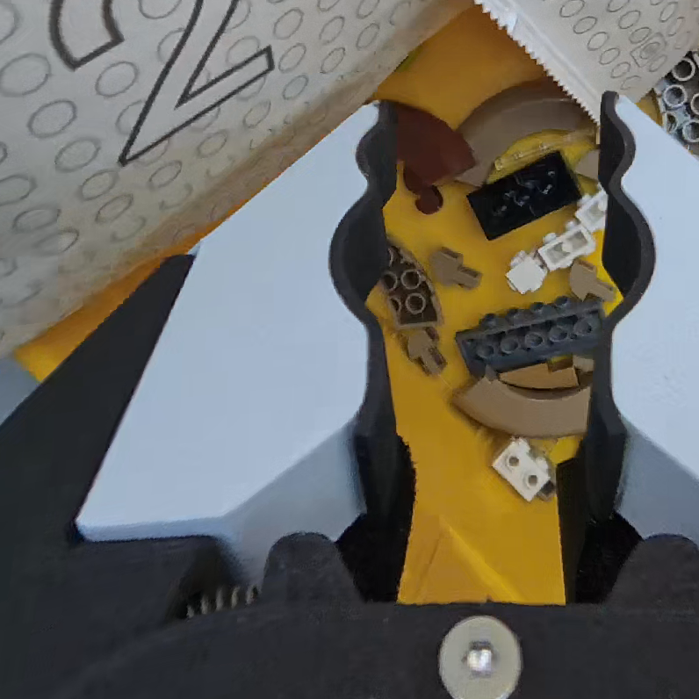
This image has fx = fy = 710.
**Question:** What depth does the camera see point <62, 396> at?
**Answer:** 3.4 inches.

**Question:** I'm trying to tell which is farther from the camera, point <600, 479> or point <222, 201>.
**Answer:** Point <222, 201>.

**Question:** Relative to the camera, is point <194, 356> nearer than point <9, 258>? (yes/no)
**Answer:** Yes.

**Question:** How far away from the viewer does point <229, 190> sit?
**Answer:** 5.9 inches.

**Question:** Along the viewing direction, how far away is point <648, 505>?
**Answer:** 2.8 inches.

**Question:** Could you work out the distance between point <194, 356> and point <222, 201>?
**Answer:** 2.9 inches.

